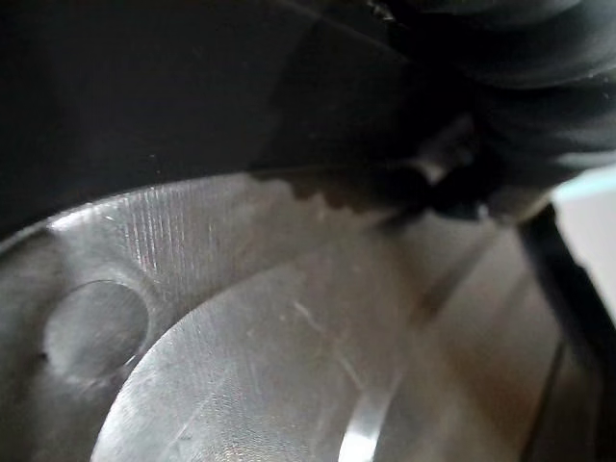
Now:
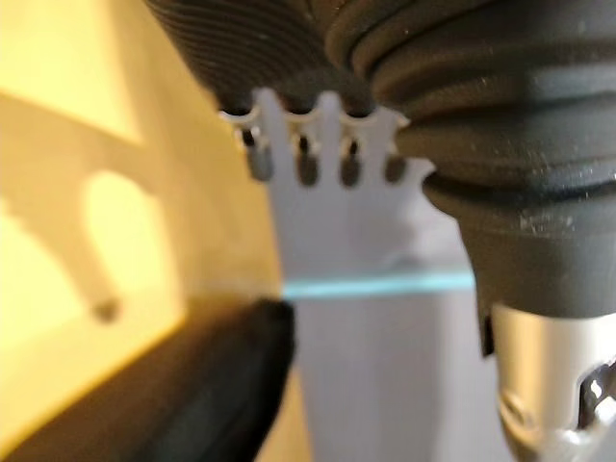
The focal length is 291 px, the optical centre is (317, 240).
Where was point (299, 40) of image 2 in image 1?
moved
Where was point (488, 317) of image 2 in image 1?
on the gripper
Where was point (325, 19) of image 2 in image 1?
moved
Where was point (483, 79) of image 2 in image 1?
on the gripper
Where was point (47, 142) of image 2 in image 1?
out of view
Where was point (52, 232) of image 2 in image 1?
out of view
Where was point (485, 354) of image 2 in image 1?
on the gripper
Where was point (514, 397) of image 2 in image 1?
moved
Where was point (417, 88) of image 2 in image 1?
on the gripper
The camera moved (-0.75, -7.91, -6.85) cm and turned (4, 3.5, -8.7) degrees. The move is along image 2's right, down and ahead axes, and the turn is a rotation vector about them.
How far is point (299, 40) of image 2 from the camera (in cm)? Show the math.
Match in image 1: it moved, so can't triangulate
Depth by eye ~ 7.6 cm
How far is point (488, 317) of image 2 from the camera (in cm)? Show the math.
Match in image 1: it moves with the camera, so can't triangulate
Depth by eye ~ 7.7 cm
